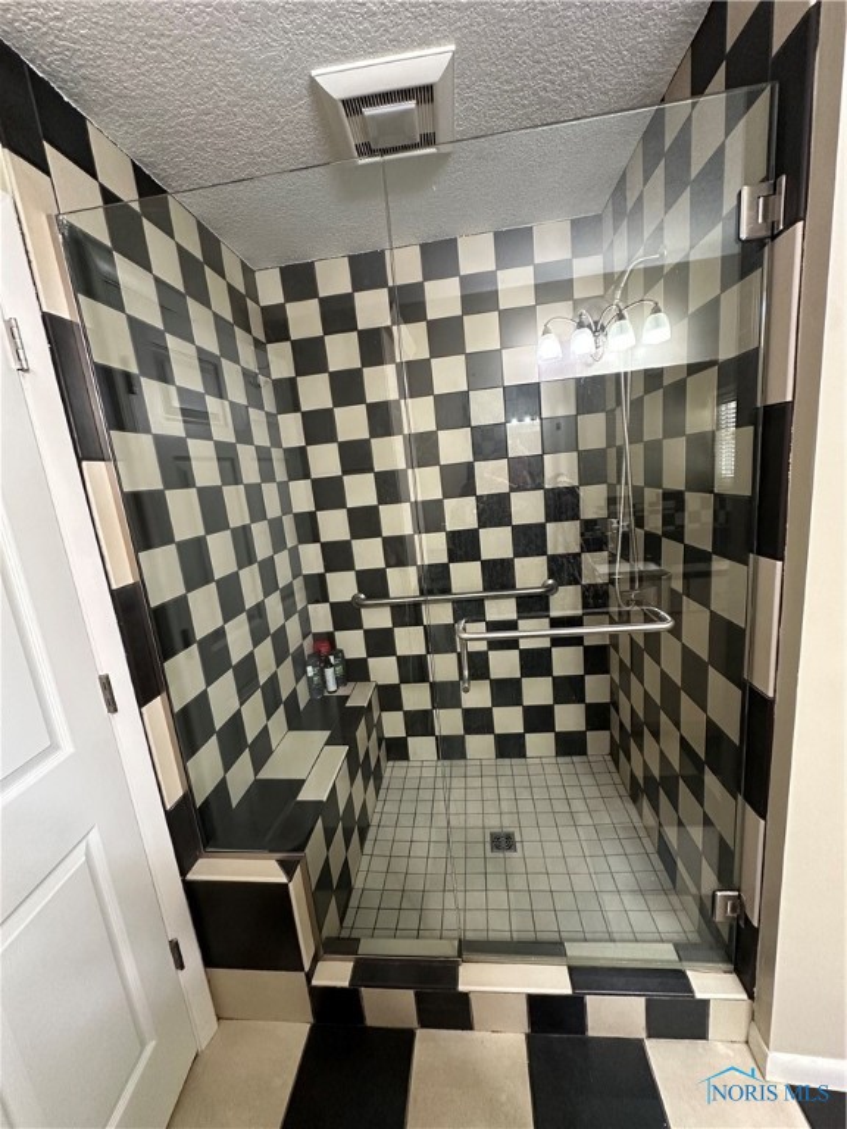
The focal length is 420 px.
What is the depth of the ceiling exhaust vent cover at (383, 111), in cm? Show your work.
Opposite edges: (311, 79), (454, 54)
True size ~ 30.4 cm
Size in the image = sqrt((454 - 311)**2 + (79 - 54)**2) = 145 px
Distance = focal length * true size / size in the image = 420 * 30.4 / 145 = 88.1 cm
